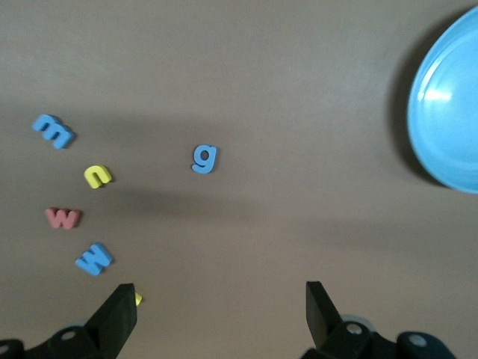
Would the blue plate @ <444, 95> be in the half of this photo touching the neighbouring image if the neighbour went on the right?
Yes

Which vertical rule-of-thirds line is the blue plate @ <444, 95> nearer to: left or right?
Right

